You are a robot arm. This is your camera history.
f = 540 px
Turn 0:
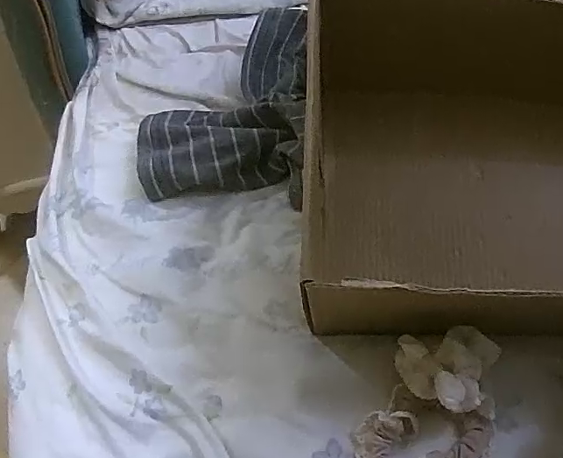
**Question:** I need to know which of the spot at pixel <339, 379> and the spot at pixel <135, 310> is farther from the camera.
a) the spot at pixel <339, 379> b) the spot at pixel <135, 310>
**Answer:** b

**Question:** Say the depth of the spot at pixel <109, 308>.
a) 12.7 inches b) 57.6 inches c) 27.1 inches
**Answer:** a

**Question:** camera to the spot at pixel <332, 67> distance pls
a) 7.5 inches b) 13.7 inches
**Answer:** b

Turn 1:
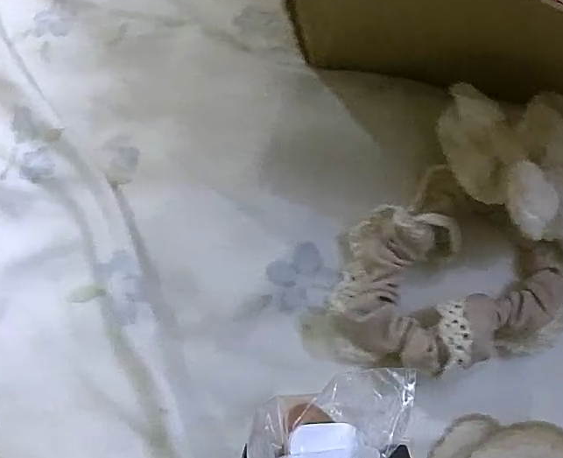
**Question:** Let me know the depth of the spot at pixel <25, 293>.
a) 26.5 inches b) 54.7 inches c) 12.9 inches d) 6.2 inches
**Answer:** d

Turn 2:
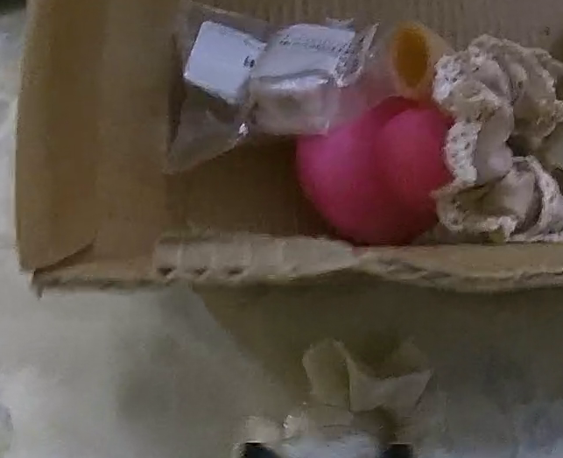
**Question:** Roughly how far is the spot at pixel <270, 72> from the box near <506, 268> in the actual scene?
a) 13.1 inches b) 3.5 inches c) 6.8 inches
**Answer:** b

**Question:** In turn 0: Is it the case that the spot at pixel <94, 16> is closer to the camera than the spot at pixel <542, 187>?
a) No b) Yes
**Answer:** a

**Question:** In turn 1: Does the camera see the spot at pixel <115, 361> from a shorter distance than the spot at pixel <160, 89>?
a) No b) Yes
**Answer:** b

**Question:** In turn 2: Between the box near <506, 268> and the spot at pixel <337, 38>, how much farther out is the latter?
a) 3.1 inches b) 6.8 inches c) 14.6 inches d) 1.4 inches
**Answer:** a

